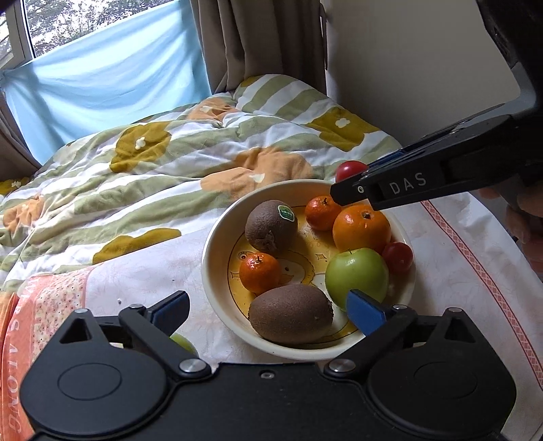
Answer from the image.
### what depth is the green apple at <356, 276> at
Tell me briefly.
Close to 7.2 in.

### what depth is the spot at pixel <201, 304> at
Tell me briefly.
Close to 9.2 in.

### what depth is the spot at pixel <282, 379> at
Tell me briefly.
Close to 2.3 in.

